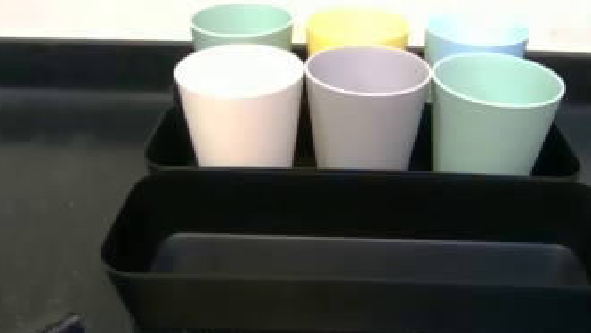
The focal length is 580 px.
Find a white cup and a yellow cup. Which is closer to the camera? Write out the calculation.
White cup: at (239, 79), depth ≈ 36.0 cm
Yellow cup: at (340, 27), depth ≈ 45.7 cm
Compare the depths: 36.0 < 45.7
Closer to the camera: white cup
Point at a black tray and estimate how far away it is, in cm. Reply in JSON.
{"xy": [282, 250], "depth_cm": 33.7}
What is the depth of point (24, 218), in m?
0.37
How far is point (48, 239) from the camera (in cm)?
35.0
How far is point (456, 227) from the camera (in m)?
0.34
